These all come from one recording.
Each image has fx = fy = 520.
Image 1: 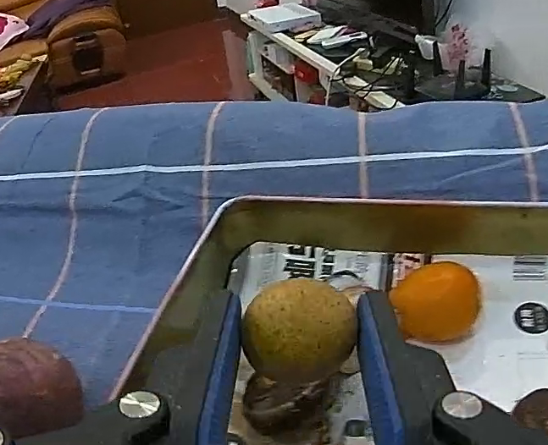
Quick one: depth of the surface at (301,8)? around 205.5 centimetres
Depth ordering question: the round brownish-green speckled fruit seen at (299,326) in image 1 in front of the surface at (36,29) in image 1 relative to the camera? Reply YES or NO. YES
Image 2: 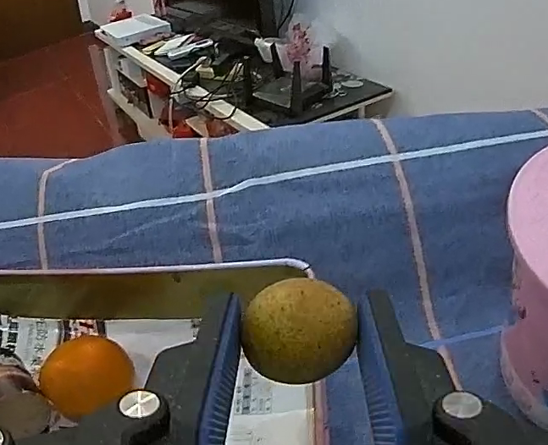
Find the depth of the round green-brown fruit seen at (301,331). around 11.1 centimetres
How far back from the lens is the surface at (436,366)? around 8.8 centimetres
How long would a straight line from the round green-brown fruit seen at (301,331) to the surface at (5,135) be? around 281.4 centimetres
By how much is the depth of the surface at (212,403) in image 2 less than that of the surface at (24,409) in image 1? 9.4 centimetres
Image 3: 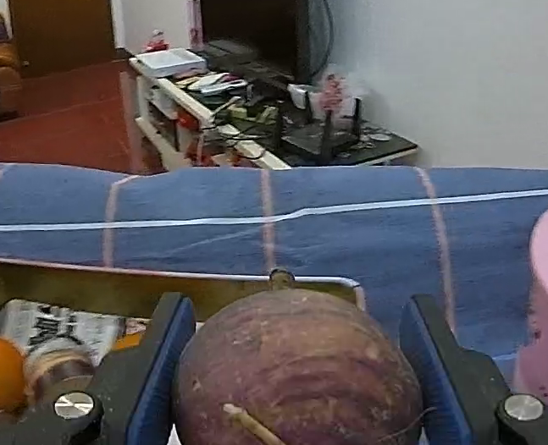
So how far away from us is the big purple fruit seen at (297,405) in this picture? around 8.0 centimetres
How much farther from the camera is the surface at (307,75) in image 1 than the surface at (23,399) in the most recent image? 167.5 centimetres
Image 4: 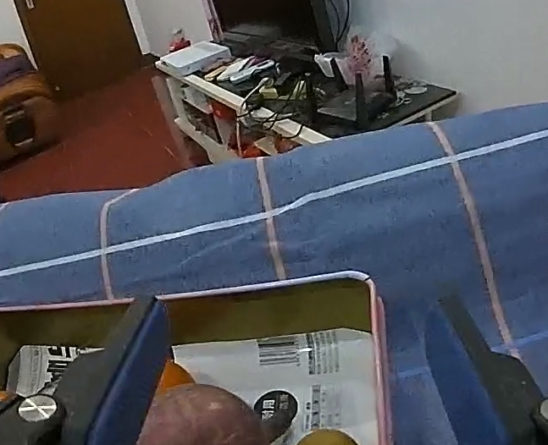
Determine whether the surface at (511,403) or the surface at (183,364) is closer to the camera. the surface at (511,403)
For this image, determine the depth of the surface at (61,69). around 390.6 centimetres
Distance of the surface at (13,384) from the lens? around 24.7 centimetres
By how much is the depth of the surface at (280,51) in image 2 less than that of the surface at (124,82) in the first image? 184.5 centimetres
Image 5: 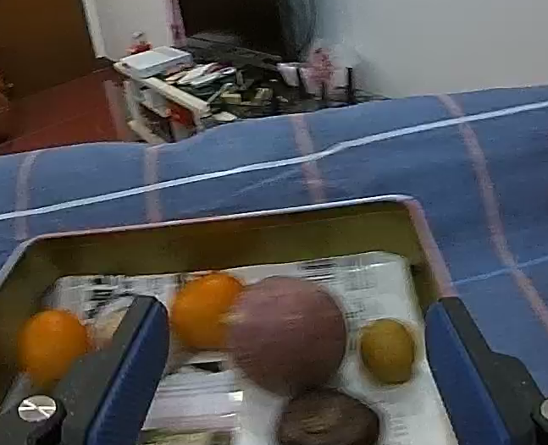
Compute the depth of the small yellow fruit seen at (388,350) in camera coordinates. around 19.5 centimetres
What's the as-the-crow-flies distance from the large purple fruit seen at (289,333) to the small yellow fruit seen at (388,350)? around 4.2 centimetres
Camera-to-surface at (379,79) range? around 140.0 centimetres
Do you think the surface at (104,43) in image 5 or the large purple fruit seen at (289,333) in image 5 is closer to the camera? the large purple fruit seen at (289,333) in image 5
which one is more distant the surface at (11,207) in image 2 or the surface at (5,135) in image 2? the surface at (5,135) in image 2
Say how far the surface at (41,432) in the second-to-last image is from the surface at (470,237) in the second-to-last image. around 19.1 centimetres
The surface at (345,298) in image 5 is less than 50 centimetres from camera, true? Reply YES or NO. YES
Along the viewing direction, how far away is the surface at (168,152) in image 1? around 30.3 centimetres
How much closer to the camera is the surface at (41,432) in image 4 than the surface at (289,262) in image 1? 19.4 centimetres
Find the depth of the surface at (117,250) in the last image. around 26.1 centimetres
